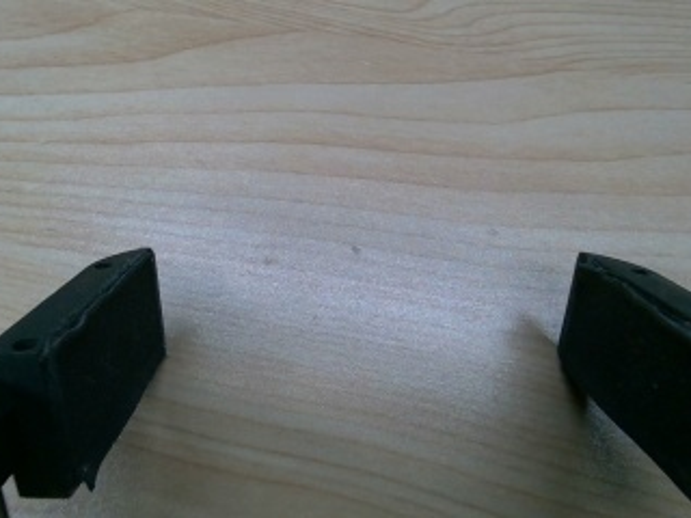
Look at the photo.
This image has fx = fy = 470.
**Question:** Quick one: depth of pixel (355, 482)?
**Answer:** Around 89 mm.

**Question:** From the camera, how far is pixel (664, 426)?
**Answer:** I'd estimate 69 mm.

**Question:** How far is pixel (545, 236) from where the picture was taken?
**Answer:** 115 mm.

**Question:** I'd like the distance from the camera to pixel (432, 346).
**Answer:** The camera is 101 mm from pixel (432, 346).

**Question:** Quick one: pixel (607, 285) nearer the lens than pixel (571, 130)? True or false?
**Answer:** True

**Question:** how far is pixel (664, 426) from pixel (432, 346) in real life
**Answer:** Best guess: 42 mm.

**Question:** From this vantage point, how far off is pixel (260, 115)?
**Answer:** It's 128 mm away.

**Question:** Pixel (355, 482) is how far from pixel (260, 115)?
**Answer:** Around 94 mm, point to point.

